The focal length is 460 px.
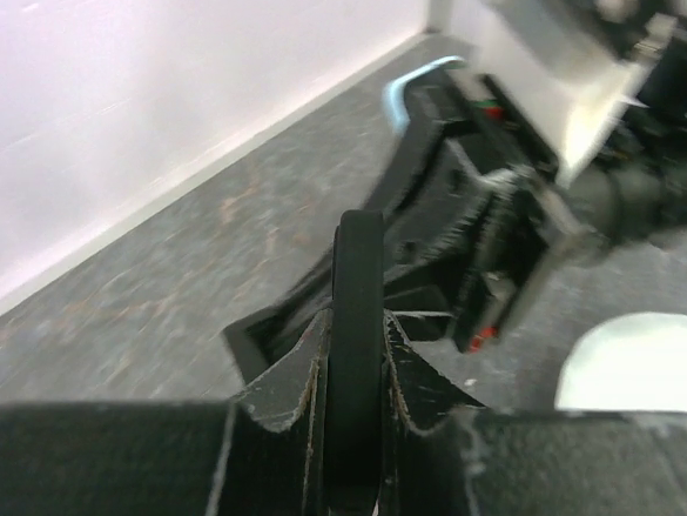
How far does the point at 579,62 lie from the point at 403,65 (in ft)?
2.025

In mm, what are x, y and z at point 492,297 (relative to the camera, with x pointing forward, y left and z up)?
(165, -54, -15)

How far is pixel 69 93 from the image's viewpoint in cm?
39.8

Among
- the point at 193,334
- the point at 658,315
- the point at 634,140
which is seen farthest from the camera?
the point at 193,334

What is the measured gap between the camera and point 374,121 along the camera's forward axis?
590mm

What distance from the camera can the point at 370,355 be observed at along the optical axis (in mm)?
99

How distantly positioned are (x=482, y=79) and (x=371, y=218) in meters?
0.072

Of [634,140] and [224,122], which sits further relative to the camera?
[224,122]

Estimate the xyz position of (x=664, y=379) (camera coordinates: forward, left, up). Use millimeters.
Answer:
(324, -235, -89)

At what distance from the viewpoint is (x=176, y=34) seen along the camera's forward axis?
1.458ft

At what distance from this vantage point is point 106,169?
1.504 feet

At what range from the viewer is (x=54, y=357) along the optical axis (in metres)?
0.382

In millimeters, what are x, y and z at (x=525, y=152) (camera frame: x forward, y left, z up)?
(140, -56, 33)

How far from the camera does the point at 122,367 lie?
1.237ft

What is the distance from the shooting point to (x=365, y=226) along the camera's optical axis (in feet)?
0.392

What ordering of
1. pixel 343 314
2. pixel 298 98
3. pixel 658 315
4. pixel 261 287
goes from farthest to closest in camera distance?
pixel 298 98 > pixel 261 287 > pixel 658 315 > pixel 343 314

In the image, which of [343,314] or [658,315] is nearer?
[343,314]

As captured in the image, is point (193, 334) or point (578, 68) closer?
point (578, 68)

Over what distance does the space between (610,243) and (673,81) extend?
60 millimetres

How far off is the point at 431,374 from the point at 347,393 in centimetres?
1.8

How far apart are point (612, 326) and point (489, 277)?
0.717 feet

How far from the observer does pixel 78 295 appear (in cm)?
42.0

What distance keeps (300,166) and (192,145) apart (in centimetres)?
12.3
